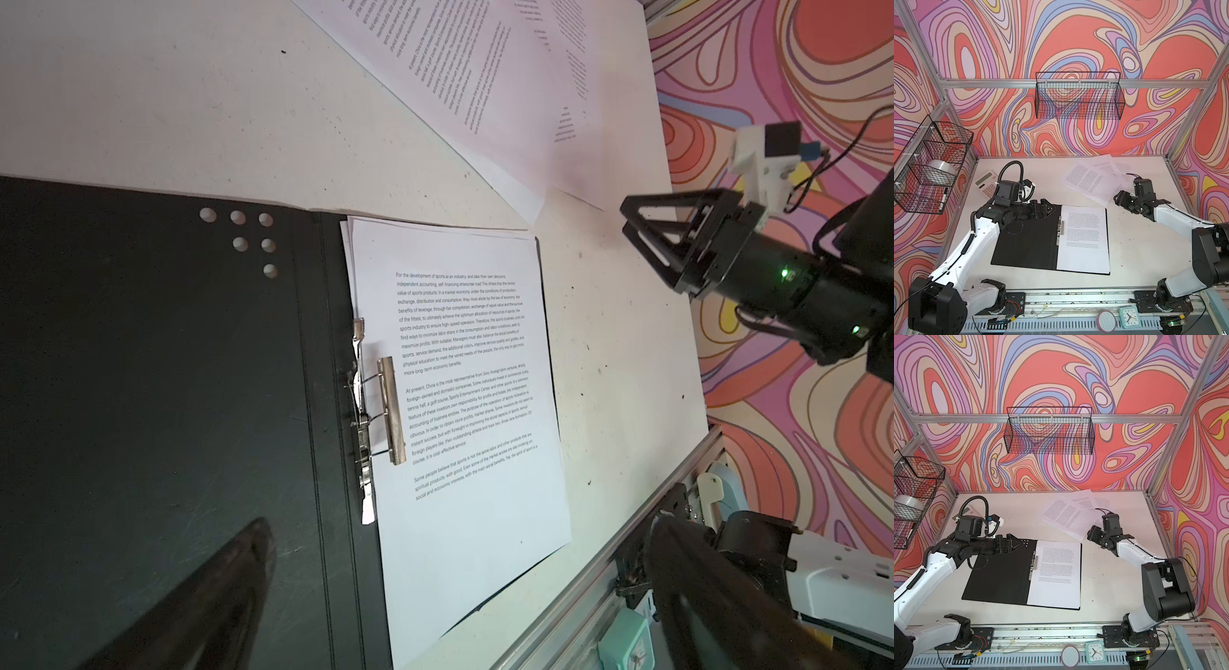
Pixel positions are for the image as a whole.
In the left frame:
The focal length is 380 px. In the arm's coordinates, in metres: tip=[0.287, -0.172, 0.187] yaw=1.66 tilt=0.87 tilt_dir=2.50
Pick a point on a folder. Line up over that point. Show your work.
Folder: pixel (122, 378)
Going straight down, the gripper lands at: (275, 453)
Error right in the image: about -0.074 m
Error up in the image: about 0.042 m
Image right, in the arm's axes = (cos(yaw), sin(yaw)) = (cos(1.66), sin(1.66)) = (-0.089, 0.996)
Image up, in the arm's axes = (-sin(yaw), cos(yaw)) = (-0.996, -0.089)
Move = error right * image right + error up * image up = -0.074 * (-0.089, 0.996) + 0.042 * (-0.996, -0.089) = (-0.035, -0.077) m
Target = tip + move = (0.287, -0.172) + (-0.035, -0.077) = (0.252, -0.249) m
Length of the move = sqrt((-0.035)^2 + (-0.077)^2) = 0.085 m
Lined up before the move (within 0.02 m)? 0.085 >= 0.02, so no
